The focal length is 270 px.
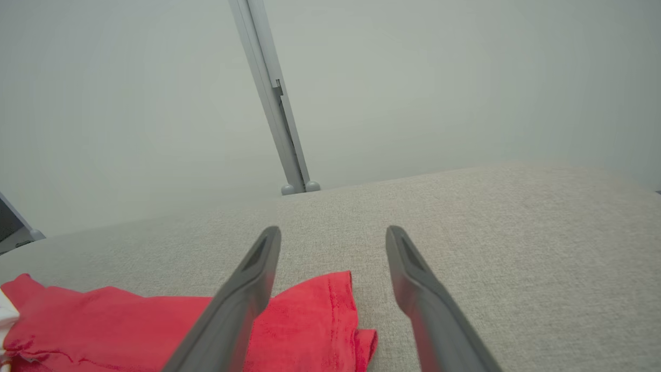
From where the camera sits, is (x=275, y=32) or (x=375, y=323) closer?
(x=375, y=323)

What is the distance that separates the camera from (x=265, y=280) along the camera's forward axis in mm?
80

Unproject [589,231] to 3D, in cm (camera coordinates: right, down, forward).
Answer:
(22.3, 3.9, 22.0)

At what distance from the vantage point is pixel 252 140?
0.704 metres

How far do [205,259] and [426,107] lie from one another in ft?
1.850

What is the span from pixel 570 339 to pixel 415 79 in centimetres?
56.5

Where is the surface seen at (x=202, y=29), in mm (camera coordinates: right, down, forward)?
(-280, -338, 595)

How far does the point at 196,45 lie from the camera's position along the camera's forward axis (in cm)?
61.0

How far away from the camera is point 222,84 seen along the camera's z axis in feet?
2.117

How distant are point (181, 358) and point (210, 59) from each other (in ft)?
2.289

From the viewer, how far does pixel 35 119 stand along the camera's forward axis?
0.704m

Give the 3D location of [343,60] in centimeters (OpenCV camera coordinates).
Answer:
(2.6, -27.1, 60.2)

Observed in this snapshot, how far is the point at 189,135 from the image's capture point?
27.87 inches

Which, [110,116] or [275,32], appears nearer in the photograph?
[275,32]

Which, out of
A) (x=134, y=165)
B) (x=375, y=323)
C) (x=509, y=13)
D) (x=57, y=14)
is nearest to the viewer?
(x=375, y=323)

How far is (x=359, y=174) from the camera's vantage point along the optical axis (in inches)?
28.58

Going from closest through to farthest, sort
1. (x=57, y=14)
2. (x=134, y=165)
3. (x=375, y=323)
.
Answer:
(x=375, y=323) < (x=57, y=14) < (x=134, y=165)

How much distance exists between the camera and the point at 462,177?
355mm

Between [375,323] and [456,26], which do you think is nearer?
[375,323]

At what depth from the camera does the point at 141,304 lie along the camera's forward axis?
213 millimetres

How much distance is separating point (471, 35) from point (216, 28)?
21.02 inches

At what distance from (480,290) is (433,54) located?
54.1 centimetres

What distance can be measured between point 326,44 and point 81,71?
60.6 centimetres
